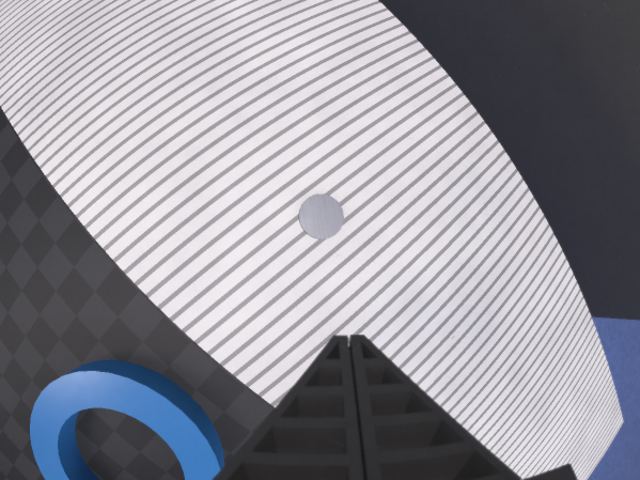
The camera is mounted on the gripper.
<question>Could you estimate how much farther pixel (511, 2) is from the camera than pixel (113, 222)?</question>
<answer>0.102 meters</answer>
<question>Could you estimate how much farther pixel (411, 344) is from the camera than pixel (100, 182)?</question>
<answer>0.030 meters</answer>
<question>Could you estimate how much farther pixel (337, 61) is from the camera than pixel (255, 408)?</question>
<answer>0.032 meters</answer>
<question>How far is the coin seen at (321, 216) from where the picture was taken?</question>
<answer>0.185 meters</answer>
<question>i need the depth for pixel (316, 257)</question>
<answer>0.184 meters</answer>
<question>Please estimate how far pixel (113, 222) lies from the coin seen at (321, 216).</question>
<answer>0.117 meters</answer>
